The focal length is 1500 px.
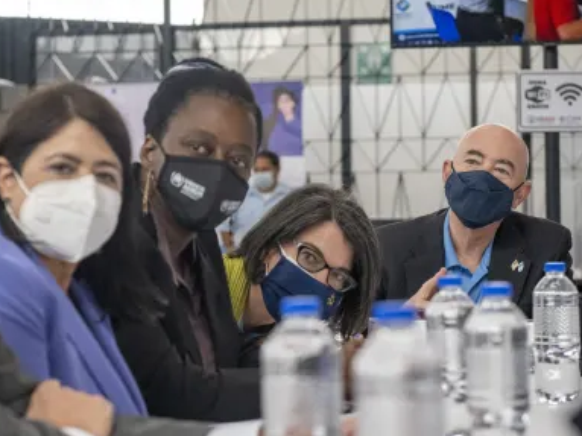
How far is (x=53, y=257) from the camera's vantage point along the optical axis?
2.62m

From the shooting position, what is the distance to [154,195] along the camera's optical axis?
3.41 m

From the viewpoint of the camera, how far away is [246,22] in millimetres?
12876

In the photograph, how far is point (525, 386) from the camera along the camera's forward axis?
2557mm

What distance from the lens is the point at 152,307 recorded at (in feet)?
9.74

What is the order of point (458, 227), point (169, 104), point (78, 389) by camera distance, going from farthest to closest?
point (458, 227) → point (169, 104) → point (78, 389)

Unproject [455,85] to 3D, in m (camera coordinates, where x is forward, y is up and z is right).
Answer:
(13.42, 1.17, 1.46)

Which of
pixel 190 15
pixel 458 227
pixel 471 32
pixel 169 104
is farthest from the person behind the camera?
pixel 190 15

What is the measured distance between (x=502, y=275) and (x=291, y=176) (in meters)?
5.92

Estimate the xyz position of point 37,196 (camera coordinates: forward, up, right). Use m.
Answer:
(2.57, 0.04, -0.44)

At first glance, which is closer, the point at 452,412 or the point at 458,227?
the point at 452,412

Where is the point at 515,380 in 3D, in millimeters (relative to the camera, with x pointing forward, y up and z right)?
(2469, -264, 365)

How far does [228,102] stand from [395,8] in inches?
198

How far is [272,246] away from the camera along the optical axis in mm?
3644

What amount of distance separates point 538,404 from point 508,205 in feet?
5.48

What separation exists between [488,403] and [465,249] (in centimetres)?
281

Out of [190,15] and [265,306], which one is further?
[190,15]

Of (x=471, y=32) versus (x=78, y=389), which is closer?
(x=78, y=389)

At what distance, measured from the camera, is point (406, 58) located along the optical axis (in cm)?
1318

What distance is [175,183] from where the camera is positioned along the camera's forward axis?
3399mm

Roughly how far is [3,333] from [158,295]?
0.55m

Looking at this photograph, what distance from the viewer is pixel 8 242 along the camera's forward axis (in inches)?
100

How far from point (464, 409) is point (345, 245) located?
80 cm
